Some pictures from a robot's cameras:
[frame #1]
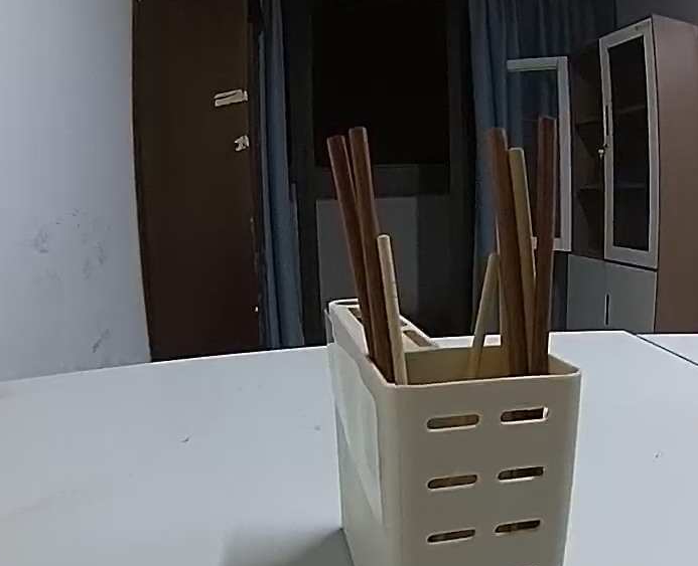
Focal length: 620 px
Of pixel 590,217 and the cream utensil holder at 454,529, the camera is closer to the cream utensil holder at 454,529.
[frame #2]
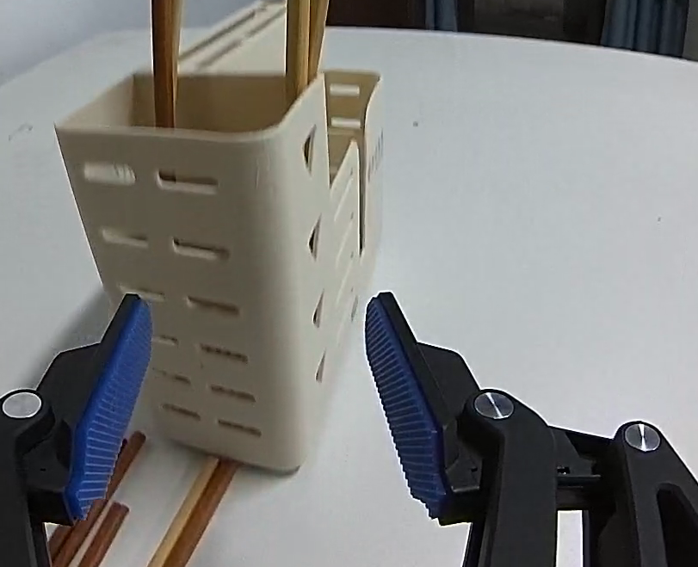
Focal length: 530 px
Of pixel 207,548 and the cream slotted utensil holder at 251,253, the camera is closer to the cream slotted utensil holder at 251,253.
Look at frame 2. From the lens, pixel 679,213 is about 1.3 ft away.
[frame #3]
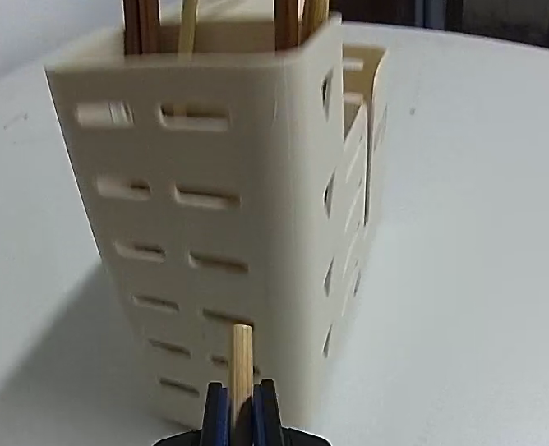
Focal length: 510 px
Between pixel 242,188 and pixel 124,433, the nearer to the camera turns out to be pixel 242,188.
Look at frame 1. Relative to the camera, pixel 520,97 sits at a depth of 10.5 ft.
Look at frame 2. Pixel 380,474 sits 0.8 ft from the camera.
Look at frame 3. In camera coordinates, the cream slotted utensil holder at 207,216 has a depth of 0.5 ft.
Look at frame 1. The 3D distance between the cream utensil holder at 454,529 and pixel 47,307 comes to 4.7 ft.
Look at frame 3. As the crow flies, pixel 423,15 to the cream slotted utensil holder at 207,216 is 10.3 ft.
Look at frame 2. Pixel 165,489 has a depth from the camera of 0.7 ft.
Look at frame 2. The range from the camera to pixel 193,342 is 0.6 ft.
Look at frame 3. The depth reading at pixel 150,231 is 0.5 ft.
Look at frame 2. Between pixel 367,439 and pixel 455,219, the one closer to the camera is pixel 367,439.
